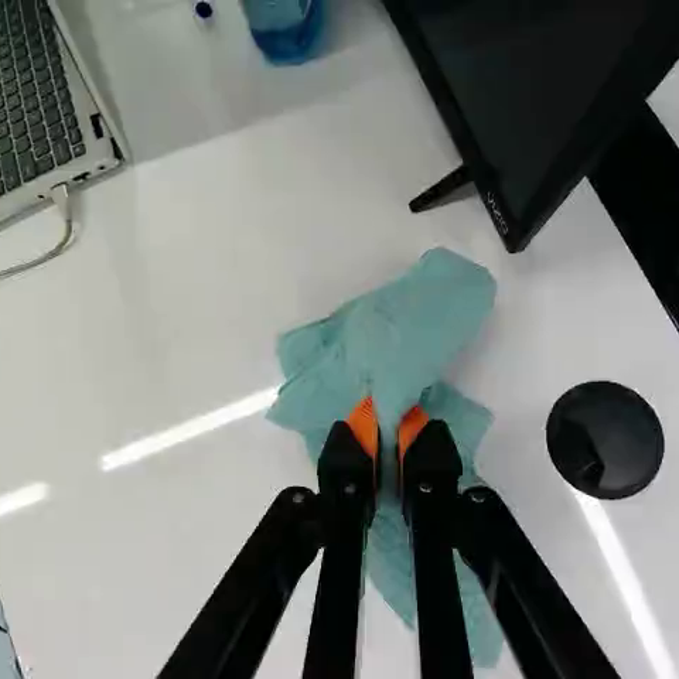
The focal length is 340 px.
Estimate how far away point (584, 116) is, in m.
0.140
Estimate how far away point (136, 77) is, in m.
0.332
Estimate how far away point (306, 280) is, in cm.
29.2
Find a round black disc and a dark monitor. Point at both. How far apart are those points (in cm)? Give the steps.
Round black disc: pixel (606, 439), depth ~ 26.2 cm
Dark monitor: pixel (555, 98), depth ~ 15.2 cm
Difference in the image plane ~ 20.5 cm
Depth difference = 26.2 - 15.2 = 11.0 cm
Total distance = sqrt(difference in the image plane**2 + depth difference**2) = sqrt(20.5**2 + 11.0**2) = 23.3 cm
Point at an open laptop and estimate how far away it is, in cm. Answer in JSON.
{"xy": [26, 106], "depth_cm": 31.3}
